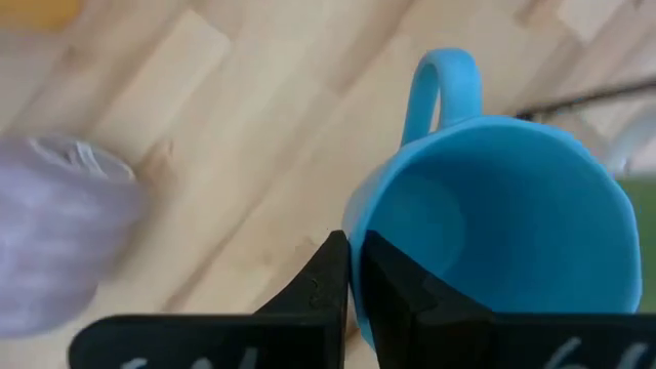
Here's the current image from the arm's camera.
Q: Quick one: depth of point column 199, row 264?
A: ~10.5 in
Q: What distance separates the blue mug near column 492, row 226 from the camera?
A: ~5.6 in
